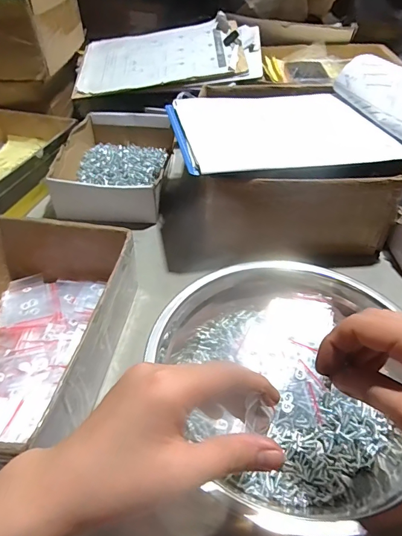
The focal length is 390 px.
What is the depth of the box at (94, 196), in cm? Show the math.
Endpoints: (48, 170), (164, 170)
Physical size ≈ 19.1 cm
Size in pixels = 164 - 48 = 116 px
Distance = focal length × physical size / size in pixels = 390 × 19.1 / 116 = 64.2 cm
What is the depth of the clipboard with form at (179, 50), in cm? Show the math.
Endpoints: (80, 64), (260, 44)
Physical size ≈ 35.3 cm
Size in pixels = √((260 - 80)² + (64 - 44)²) = 181 px
Distance = focal length × physical size / size in pixels = 390 × 35.3 / 181 = 76.1 cm
